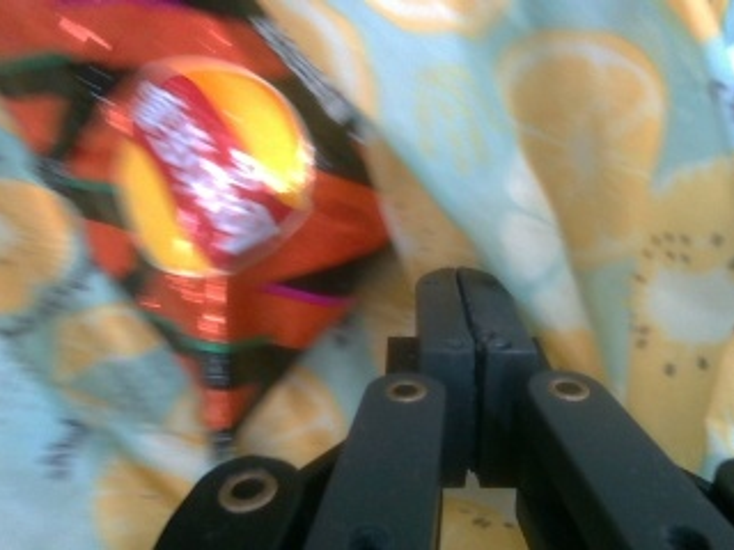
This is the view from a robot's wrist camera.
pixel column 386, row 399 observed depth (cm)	6.9
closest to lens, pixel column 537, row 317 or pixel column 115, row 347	pixel column 537, row 317
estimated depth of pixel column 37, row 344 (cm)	14.5
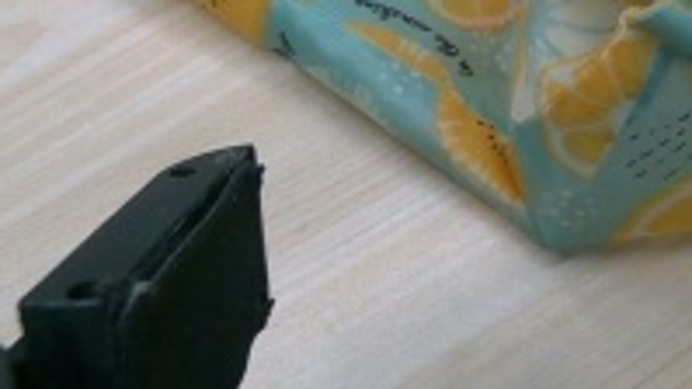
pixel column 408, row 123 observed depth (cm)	18.3
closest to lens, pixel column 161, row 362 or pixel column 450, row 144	pixel column 161, row 362
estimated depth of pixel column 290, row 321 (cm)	17.4
